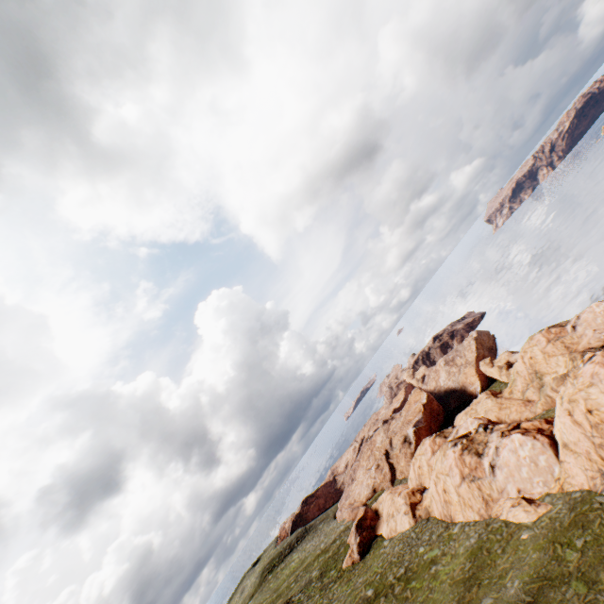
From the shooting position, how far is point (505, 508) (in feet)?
92.1

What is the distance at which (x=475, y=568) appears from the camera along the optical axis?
23859mm

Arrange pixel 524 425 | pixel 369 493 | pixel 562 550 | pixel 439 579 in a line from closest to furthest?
1. pixel 562 550
2. pixel 439 579
3. pixel 524 425
4. pixel 369 493

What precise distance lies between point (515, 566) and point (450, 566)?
8020 mm

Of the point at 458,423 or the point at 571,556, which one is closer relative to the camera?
the point at 571,556

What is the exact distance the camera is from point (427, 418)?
235ft

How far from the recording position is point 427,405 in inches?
2963

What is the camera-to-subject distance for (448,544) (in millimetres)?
30734

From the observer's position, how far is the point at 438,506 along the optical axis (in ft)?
120

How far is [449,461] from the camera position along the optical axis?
116 feet

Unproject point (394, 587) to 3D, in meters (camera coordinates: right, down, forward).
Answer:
(9.31, 28.88, 30.55)

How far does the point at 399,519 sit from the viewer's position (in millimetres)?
43656

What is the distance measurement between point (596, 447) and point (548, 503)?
631 cm

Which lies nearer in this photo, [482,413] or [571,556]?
[571,556]

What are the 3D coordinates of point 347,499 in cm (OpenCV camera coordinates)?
(1135, 4902, 7488)

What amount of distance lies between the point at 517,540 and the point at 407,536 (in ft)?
62.3

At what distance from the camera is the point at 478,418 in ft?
149

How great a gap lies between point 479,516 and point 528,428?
405 inches

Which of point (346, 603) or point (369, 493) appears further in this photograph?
point (369, 493)

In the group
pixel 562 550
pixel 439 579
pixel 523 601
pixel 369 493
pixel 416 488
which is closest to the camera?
pixel 523 601

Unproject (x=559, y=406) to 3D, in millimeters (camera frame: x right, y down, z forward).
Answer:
(23405, 9491, 27484)

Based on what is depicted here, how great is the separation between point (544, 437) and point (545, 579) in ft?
43.2

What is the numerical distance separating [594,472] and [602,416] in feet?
13.8
